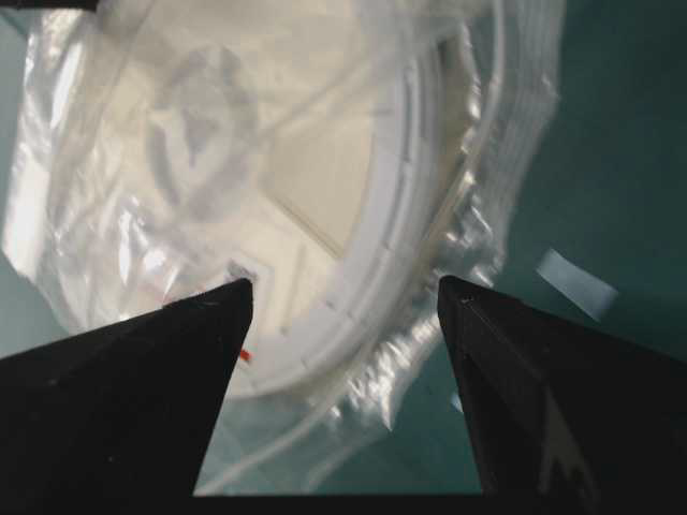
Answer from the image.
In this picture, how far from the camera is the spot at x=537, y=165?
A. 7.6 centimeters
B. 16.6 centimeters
B
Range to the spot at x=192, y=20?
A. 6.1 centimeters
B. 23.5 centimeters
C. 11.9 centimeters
B
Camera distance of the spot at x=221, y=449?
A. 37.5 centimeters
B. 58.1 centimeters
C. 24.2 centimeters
C
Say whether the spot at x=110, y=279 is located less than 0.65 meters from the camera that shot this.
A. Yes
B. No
A
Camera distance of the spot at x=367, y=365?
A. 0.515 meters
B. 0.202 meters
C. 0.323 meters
B
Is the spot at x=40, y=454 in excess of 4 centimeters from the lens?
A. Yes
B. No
A
